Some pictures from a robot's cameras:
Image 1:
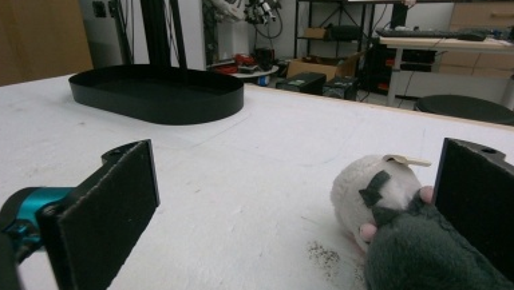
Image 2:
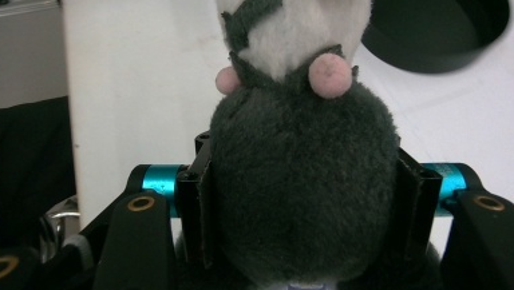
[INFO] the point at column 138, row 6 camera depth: 34.2 cm
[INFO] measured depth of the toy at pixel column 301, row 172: 5.9 cm
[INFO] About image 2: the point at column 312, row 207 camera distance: 6.1 cm
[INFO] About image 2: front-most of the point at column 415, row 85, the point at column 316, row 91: the point at column 316, row 91
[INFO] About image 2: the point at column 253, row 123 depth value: 6.3 cm
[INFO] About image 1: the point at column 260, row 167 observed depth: 26.2 cm
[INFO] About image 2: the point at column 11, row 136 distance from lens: 39.2 cm
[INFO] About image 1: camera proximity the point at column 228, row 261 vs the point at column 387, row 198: the point at column 387, row 198
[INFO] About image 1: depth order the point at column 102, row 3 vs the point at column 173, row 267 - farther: the point at column 102, row 3
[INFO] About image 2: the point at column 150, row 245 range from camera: 5.2 cm
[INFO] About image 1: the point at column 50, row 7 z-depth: 153.9 cm
